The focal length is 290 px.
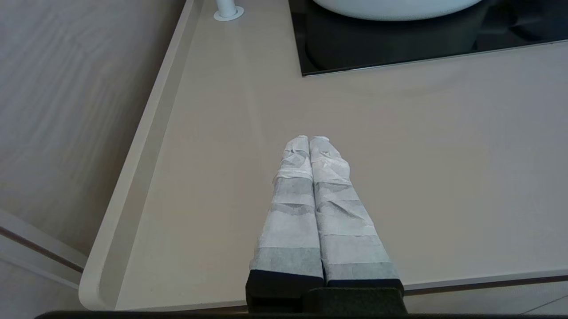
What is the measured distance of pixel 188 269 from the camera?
248 millimetres

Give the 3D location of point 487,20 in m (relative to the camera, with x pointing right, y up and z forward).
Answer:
(0.288, 0.204, 0.407)

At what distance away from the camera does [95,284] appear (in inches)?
8.83

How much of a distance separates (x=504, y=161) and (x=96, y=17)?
478mm

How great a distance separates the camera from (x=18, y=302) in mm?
223

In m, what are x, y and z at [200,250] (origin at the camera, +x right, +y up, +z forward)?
(-0.075, -0.077, 0.257)

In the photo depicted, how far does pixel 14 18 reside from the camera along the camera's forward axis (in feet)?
0.829

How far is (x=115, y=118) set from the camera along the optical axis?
14.00 inches

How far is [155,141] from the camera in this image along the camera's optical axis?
13.07 inches

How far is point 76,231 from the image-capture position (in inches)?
11.11

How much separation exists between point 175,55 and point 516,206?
0.449 meters

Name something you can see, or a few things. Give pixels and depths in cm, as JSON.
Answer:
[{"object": "raised lip", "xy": [130, 176], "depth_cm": 28.3}]

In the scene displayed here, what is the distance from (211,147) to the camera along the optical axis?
33.2cm

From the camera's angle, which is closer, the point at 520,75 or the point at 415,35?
the point at 520,75

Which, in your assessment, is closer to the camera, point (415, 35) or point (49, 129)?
point (49, 129)

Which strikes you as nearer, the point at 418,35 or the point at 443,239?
the point at 443,239

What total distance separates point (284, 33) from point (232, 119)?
0.654 feet

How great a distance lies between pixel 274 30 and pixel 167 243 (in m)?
0.372
